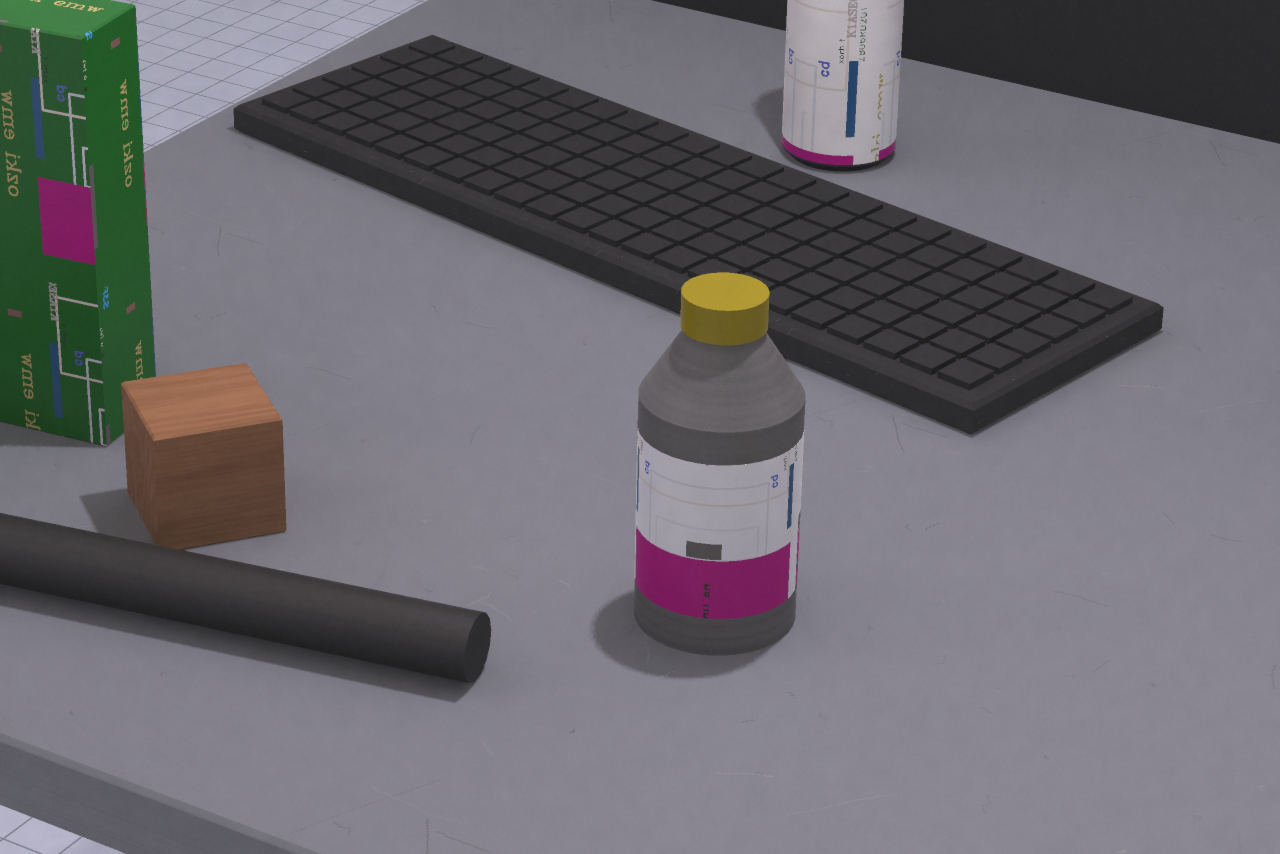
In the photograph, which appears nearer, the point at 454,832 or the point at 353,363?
the point at 454,832

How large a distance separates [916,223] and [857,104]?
9.4 centimetres

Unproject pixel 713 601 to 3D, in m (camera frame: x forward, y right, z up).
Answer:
(1.170, 0.025, -0.060)

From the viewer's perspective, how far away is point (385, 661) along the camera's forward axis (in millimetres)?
1160

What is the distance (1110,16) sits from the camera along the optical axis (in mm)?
1612

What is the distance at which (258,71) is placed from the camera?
11.843ft

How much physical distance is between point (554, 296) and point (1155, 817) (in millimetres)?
433

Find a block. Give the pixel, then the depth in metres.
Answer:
(204, 456), 1.224 metres

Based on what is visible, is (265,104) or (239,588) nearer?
(239,588)

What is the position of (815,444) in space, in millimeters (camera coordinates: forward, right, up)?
(1320, 69, -7)

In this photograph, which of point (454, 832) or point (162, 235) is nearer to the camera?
point (454, 832)

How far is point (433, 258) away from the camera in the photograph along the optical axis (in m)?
1.464

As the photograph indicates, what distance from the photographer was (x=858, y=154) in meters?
1.548

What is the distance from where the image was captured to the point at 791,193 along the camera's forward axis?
1.496 meters

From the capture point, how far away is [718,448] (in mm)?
1142

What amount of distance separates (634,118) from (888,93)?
0.387 feet

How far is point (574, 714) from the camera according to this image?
3.758 feet

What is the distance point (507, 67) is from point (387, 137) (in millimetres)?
100

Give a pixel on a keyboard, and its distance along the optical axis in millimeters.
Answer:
(707,212), 1471 millimeters
